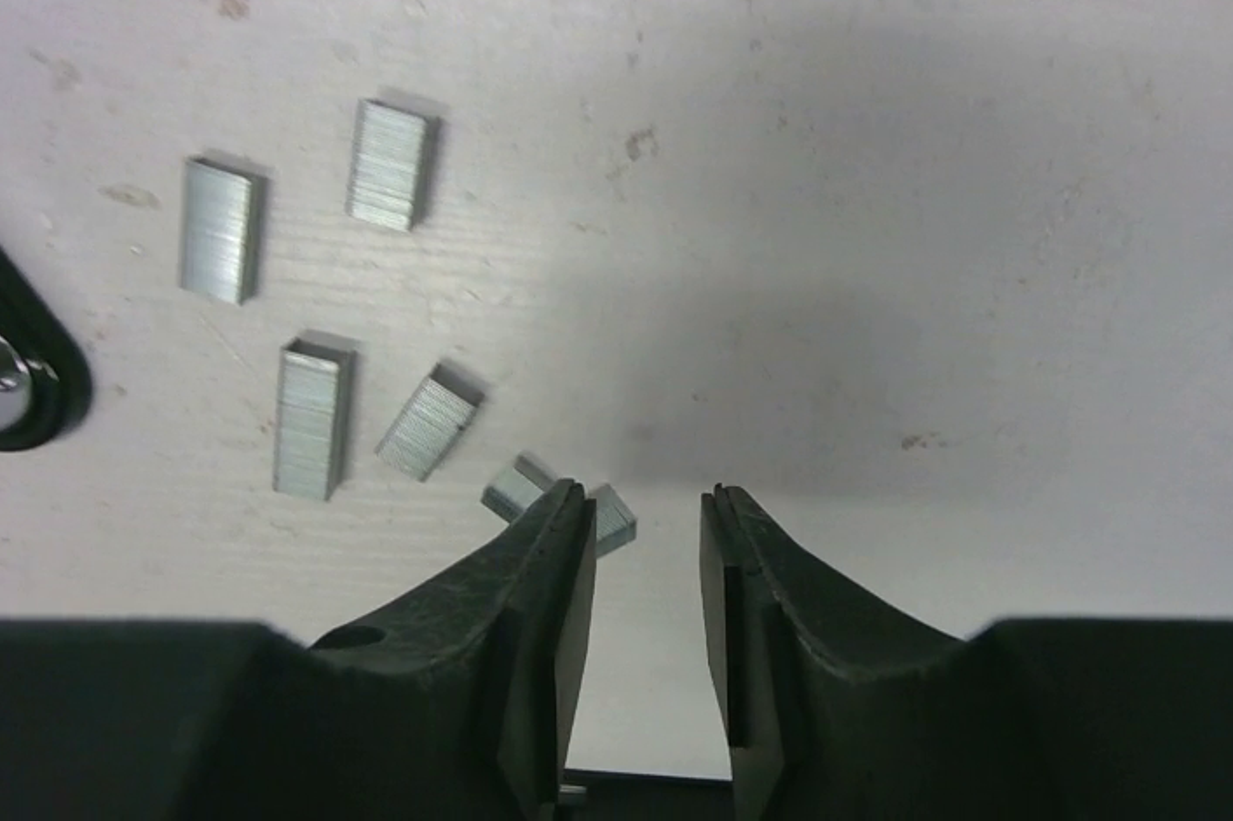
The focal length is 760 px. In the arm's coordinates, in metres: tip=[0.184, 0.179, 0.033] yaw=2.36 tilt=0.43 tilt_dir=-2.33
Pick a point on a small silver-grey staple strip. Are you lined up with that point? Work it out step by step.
Small silver-grey staple strip: pixel (320, 354)
Where the gripper would land: (648, 431)
Error right in the image ≈ -0.070 m
Error up in the image ≈ 0.021 m
Image right, in the arm's axes = (cos(yaw), sin(yaw)) = (cos(2.36), sin(2.36)) = (-0.710, 0.704)
Image up, in the arm's axes = (-sin(yaw), cos(yaw)) = (-0.704, -0.710)
Move = error right × image right + error up × image up = -0.070 × (-0.710, 0.704) + 0.021 × (-0.704, -0.710) = (0.035, -0.064) m
Goal = tip + move = (0.184, 0.179) + (0.035, -0.064) = (0.219, 0.115) m
Distance to move = √(0.035² + (-0.064)²) = 0.073 m
Lined up (within 0.02 m)? 0.073 ≥ 0.02, so no
